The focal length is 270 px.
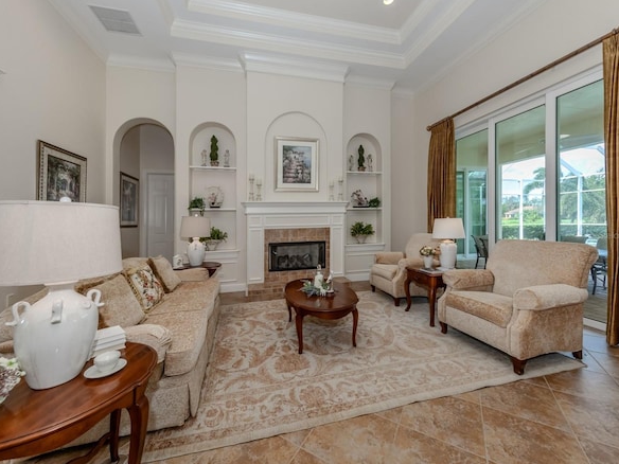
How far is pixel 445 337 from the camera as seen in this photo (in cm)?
277

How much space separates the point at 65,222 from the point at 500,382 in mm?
2754

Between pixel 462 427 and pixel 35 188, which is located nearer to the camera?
pixel 462 427

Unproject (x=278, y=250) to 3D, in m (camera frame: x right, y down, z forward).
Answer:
(-0.56, 0.32, 4.71)

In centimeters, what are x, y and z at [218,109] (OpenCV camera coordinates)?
(-153, -204, 452)

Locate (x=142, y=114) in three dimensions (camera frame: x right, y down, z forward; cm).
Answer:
(-273, -191, 436)

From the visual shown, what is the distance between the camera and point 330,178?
16.0 ft

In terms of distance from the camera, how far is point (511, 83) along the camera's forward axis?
12.1 feet

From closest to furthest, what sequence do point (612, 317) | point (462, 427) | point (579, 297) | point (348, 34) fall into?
point (462, 427)
point (579, 297)
point (612, 317)
point (348, 34)

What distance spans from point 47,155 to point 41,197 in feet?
1.56

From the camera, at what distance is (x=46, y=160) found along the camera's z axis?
9.31 ft

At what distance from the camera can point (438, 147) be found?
4.88 m

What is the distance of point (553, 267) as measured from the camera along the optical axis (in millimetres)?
2474

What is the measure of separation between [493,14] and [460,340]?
13.2 feet

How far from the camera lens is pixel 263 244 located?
452cm

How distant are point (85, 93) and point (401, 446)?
16.9 feet

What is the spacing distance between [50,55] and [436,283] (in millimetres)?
4976

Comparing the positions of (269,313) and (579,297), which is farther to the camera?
(269,313)

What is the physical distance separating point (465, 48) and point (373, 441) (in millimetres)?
5219

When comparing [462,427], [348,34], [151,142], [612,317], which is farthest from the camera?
[151,142]

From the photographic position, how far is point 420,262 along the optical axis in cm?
371

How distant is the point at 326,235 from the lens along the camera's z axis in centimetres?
485

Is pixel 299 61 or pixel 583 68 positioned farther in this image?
pixel 299 61
